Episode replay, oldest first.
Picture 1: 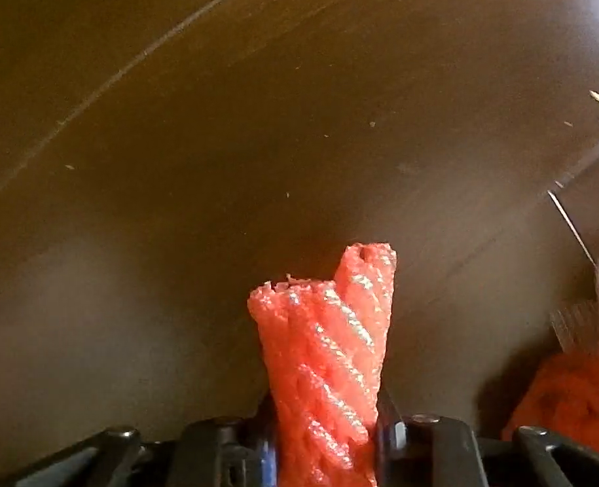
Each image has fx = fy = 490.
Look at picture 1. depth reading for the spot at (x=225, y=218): 7.9 in
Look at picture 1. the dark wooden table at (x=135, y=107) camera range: 7.8 in
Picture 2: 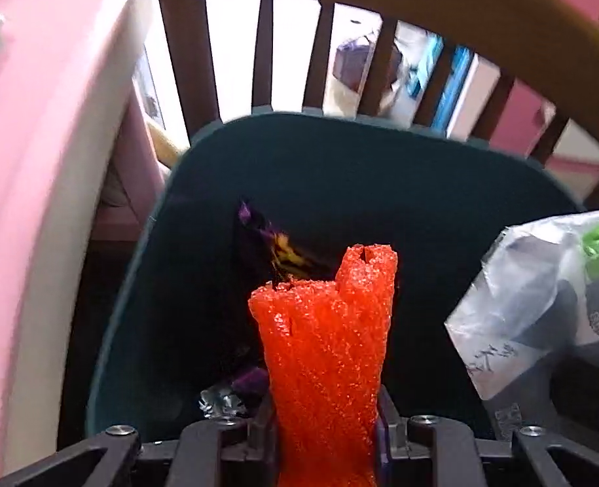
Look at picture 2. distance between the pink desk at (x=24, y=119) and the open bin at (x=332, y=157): 7.1 in
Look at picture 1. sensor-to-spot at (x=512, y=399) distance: 8.0 in
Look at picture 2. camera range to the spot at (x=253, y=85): 18.2 in
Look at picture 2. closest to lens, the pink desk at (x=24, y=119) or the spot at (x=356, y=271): the spot at (x=356, y=271)
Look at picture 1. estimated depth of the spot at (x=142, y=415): 7.9 in
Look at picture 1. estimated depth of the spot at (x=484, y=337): 8.0 in
